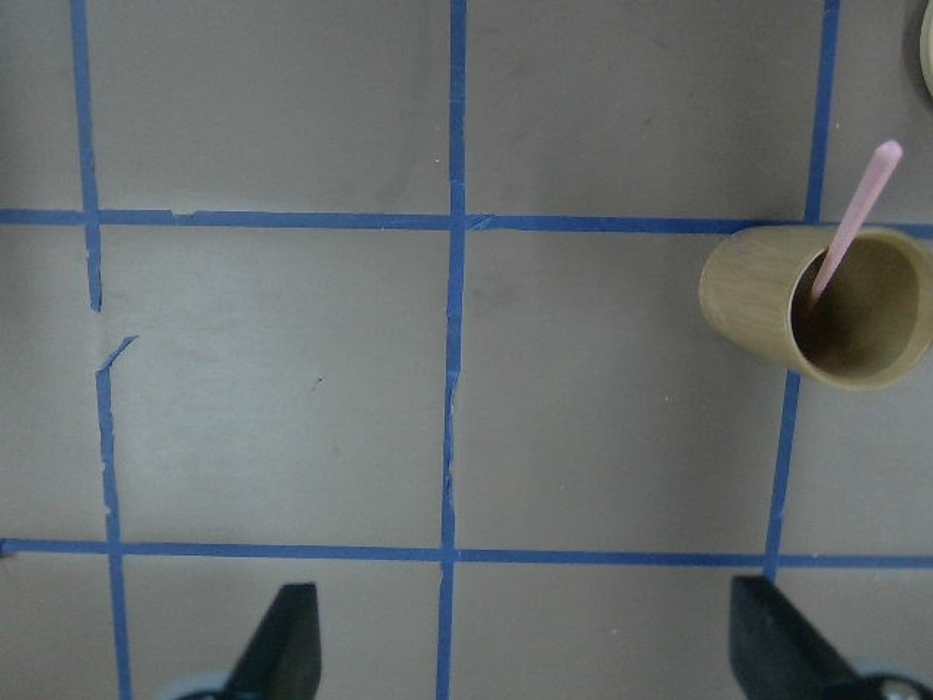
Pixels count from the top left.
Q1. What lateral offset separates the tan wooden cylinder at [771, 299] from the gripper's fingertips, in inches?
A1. From here, 5.7in right.

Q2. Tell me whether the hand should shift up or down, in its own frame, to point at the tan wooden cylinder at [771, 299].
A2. Go up.

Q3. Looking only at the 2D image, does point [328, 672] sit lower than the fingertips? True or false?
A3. True.

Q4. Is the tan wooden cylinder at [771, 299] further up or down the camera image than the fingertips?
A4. In the camera image, the tan wooden cylinder at [771, 299] appears further up.

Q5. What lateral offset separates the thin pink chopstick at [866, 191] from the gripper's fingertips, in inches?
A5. From here, 5.7in right.

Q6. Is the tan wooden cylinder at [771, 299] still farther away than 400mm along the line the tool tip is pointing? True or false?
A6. False

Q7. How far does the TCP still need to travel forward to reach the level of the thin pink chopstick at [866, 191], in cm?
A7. 11.7cm in the pointing direction.

